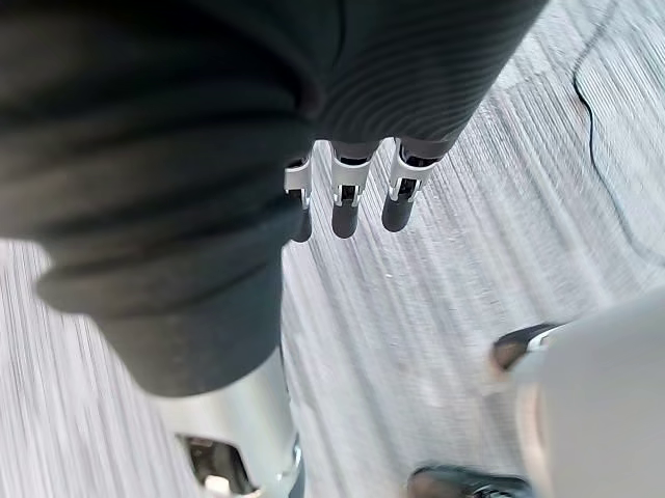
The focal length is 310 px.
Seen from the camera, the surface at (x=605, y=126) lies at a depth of 48.1 centimetres.
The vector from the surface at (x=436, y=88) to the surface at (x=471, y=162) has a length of 53.6 centimetres.
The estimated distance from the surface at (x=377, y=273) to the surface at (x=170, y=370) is 53.3 centimetres.
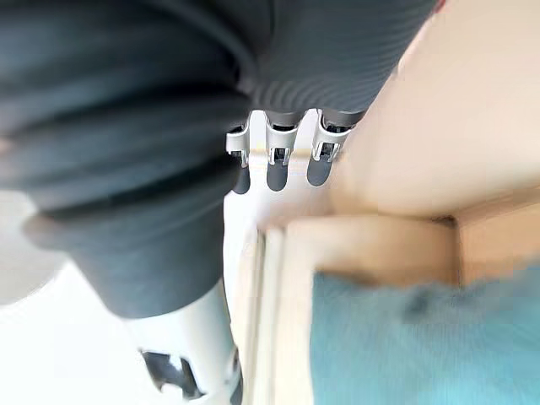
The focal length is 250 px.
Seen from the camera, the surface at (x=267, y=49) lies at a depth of 6.6 centimetres.
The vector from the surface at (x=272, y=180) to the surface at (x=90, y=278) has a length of 13.2 centimetres.
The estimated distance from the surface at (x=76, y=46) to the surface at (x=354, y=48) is 6.6 centimetres.
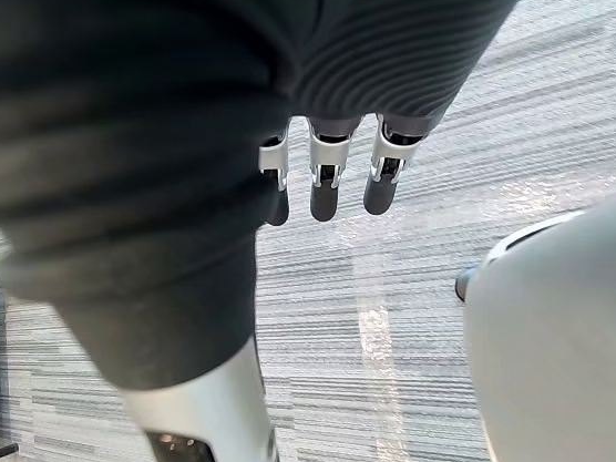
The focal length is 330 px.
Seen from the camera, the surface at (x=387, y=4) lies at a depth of 6.6 centimetres.
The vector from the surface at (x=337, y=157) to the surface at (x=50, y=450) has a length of 133.4 centimetres.
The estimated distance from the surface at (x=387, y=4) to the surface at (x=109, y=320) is 7.7 centimetres.
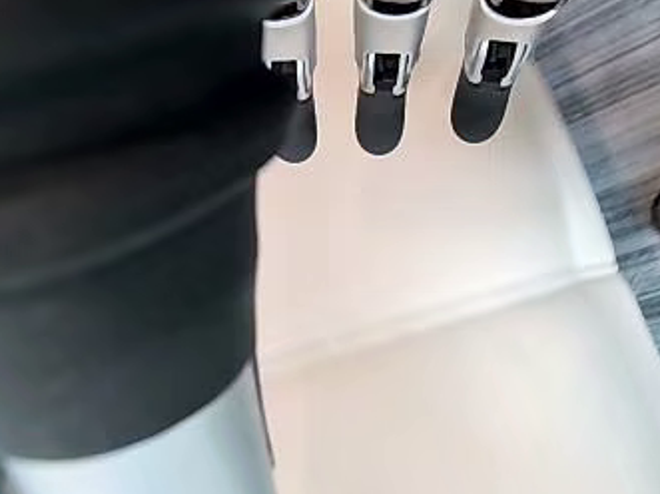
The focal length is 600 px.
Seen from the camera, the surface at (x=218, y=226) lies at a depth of 6.9 centimetres.
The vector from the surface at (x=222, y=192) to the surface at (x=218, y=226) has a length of 0.4 centimetres.
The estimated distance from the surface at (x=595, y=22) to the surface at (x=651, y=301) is 26.6 centimetres.
